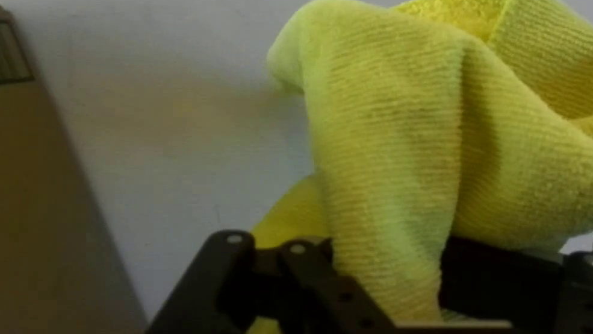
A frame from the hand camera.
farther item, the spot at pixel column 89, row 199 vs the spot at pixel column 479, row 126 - The spot at pixel column 89, row 199
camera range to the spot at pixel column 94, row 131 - 0.306 meters
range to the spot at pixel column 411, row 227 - 0.122 meters
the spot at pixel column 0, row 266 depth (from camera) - 0.234 meters
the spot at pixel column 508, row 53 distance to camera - 0.137 meters
